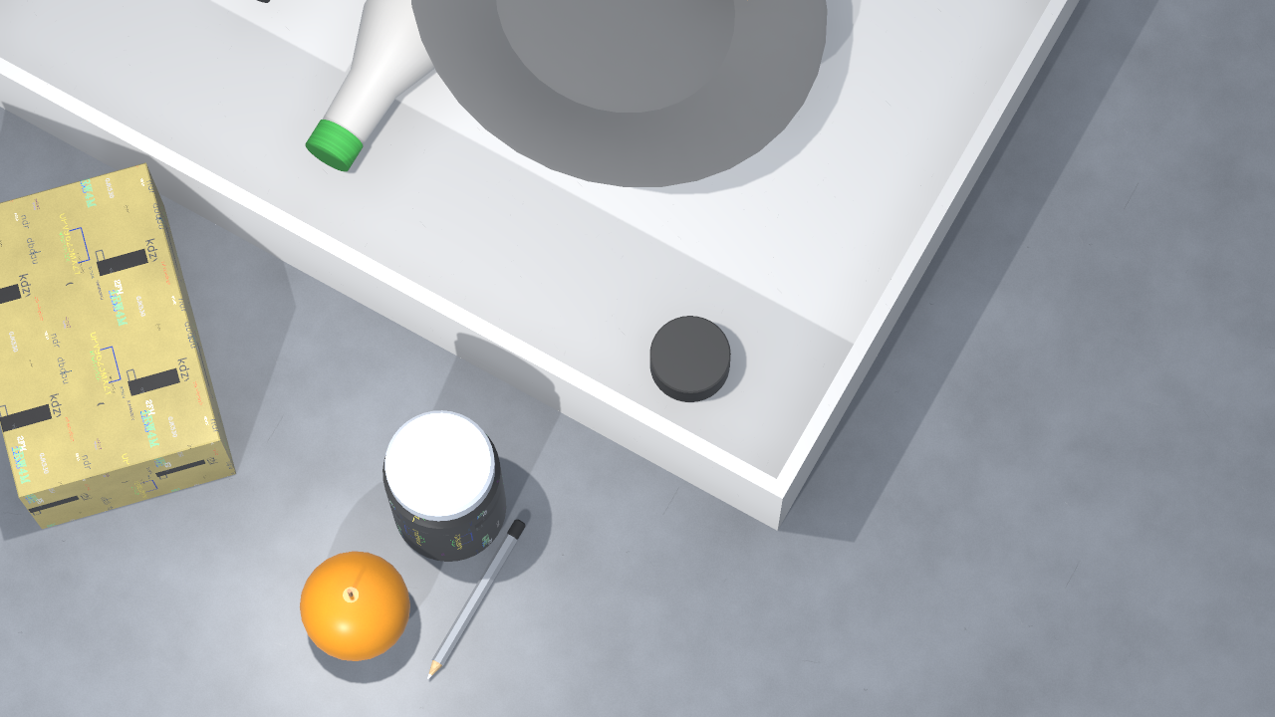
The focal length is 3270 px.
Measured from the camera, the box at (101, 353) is 1.9 m away.
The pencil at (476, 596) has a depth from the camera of 1.9 m.
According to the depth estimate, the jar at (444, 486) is 1.8 m from the camera.
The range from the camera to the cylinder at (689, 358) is 1.9 m.
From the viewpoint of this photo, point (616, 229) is 2.0 m away.
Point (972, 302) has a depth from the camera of 2.0 m.
